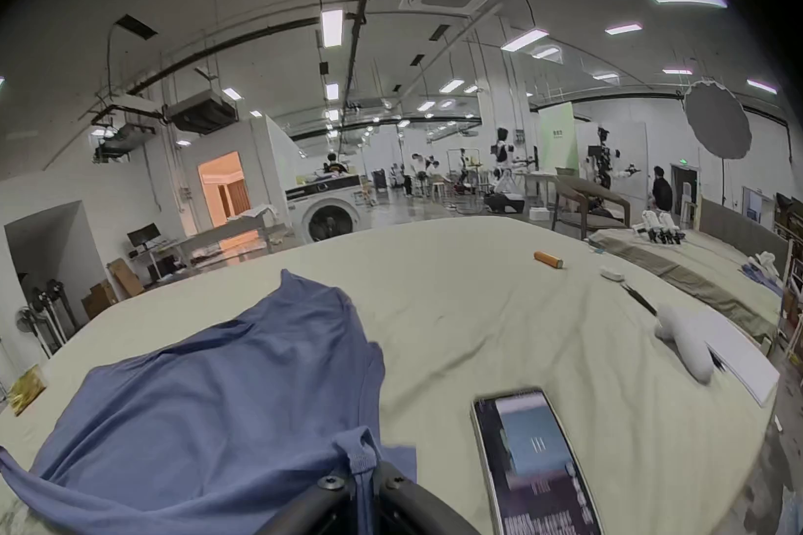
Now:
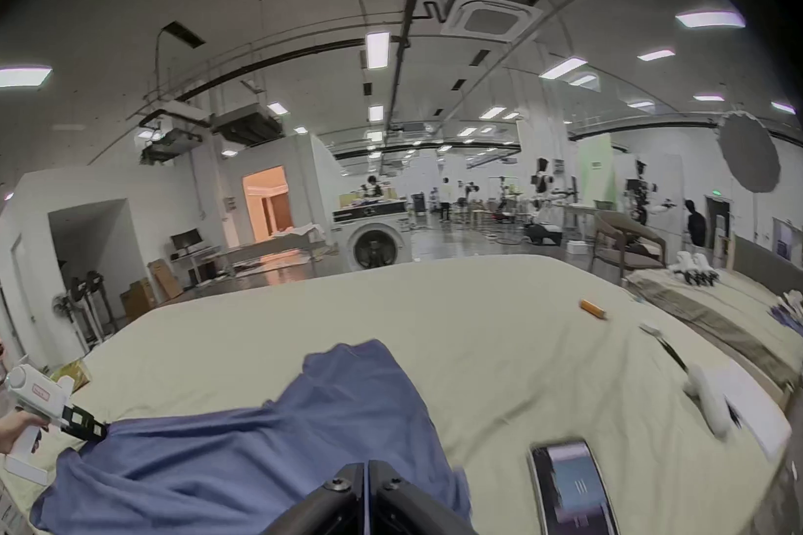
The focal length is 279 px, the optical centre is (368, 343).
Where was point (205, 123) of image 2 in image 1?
[158, 115]
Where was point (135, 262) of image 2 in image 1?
[94, 265]
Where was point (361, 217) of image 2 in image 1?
[315, 193]
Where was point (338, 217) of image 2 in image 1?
[291, 195]
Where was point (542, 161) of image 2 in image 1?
[502, 130]
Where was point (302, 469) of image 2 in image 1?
[221, 441]
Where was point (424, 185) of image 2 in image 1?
[384, 161]
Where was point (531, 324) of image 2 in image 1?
[480, 276]
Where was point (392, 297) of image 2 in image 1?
[336, 264]
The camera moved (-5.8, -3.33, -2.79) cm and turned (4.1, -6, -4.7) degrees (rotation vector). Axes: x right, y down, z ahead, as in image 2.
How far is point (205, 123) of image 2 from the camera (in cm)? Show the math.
In image 1: (158, 115)
Lens distortion: too large to triangulate
Depth by eye ≈ 409.4 cm
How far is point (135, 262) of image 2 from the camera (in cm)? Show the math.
In image 1: (94, 265)
Lens distortion: too large to triangulate
Depth by eye ≈ 410.4 cm
